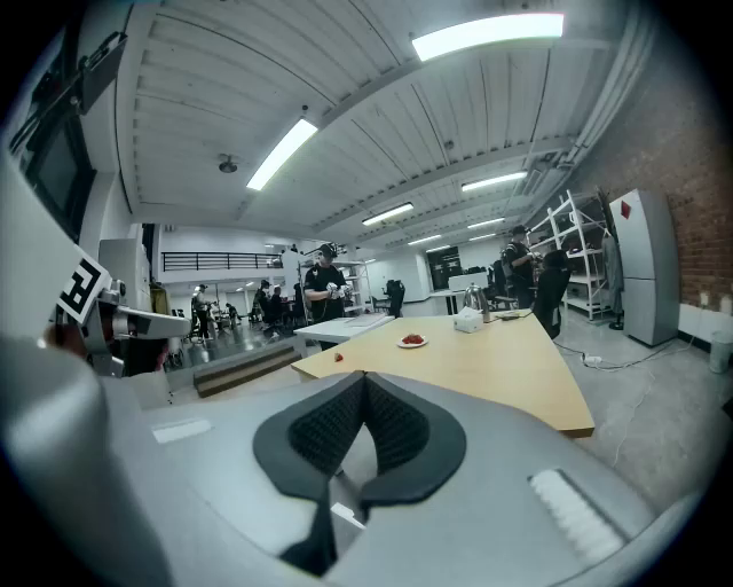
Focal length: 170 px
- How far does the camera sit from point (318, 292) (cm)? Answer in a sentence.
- From where the picture was taken, point (318, 292) is about 185.2 cm away.
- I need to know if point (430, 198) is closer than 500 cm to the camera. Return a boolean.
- true
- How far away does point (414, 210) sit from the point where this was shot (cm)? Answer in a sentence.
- From the viewpoint of this photo, point (414, 210) is 420.5 cm away.
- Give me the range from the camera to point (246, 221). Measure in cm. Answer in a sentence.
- Relative to the camera, point (246, 221) sits at a depth of 298.5 cm.
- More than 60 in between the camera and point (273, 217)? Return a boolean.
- true
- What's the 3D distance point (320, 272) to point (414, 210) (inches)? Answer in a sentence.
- The direct distance between point (320, 272) and point (414, 210) works out to 133.8 in.
